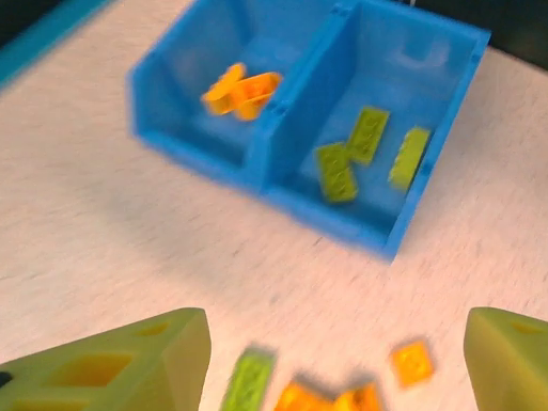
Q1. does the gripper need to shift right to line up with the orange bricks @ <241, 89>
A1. Nope.

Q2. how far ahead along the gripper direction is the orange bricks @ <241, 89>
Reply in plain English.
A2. The gripper's remaining advance to be level with the orange bricks @ <241, 89> is 40.8 centimetres.

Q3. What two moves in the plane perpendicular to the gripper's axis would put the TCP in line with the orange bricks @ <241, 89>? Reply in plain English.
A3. To line the gripper up with the orange bricks @ <241, 89> in its own frame, it should move 10.6 centimetres to the left and 5.5 centimetres down.

